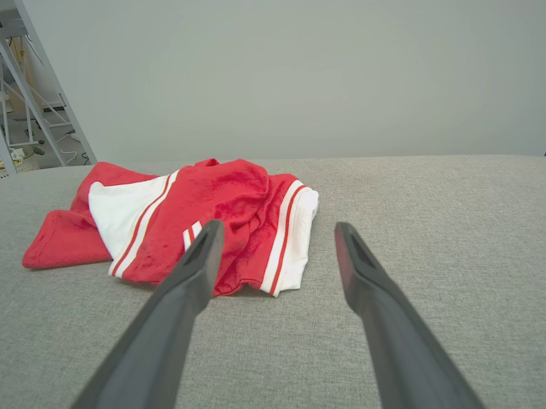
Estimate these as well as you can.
Depth comparison of the spot at 18,280 and the spot at 421,367: the farther is the spot at 18,280.
The spot at 30,115 appears at a camera distance of 86 inches.
The range from the camera to the spot at 479,17 is 18 inches.
